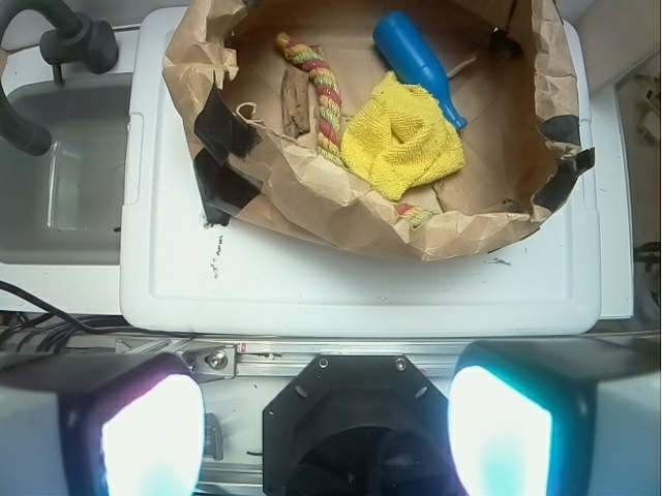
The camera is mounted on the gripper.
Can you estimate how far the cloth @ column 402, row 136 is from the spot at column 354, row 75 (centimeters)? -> 6.9 cm.
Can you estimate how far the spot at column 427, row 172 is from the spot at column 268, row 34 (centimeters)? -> 16.6 cm.
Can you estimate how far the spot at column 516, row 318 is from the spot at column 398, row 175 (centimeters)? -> 14.5 cm.
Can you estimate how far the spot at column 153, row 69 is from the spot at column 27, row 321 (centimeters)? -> 24.3 cm.
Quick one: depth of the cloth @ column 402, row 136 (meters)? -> 0.241 m.
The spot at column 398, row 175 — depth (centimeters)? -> 24.2 cm.
